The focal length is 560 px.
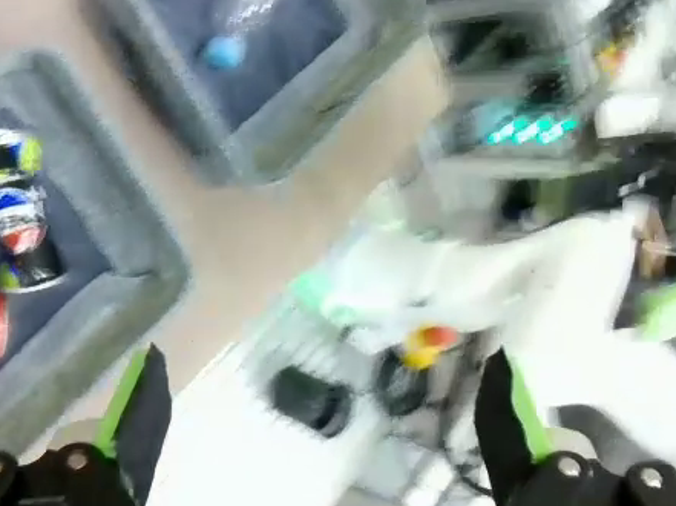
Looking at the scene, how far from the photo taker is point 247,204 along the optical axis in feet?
1.76

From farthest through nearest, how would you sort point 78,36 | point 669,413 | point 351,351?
point 351,351, point 669,413, point 78,36

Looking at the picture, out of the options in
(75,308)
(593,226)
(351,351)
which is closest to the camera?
(75,308)

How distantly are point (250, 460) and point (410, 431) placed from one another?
378 millimetres

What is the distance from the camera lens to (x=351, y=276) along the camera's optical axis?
31.15 inches

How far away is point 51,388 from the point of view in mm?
396

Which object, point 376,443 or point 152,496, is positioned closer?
point 152,496

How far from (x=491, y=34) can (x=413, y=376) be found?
1430mm

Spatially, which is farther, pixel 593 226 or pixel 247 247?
pixel 593 226

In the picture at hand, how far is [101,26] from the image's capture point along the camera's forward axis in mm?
395

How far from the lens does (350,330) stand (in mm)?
843

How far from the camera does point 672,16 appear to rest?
2.01 metres

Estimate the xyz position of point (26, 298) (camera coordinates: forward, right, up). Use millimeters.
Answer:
(387, -241, -38)

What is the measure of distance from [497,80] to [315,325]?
122.9 centimetres

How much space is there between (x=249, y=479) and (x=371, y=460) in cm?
29.4

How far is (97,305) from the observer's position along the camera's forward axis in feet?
1.41

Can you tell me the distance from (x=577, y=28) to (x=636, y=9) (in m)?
0.58

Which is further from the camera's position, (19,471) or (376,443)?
(376,443)

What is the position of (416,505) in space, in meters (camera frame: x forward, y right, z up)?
(0.934, 0.146, -0.454)

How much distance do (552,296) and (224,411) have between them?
0.45 metres

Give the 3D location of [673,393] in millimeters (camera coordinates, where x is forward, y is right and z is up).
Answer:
(547, 386, -163)

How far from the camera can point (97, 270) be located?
42.8 centimetres

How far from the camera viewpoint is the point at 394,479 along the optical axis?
0.99 m
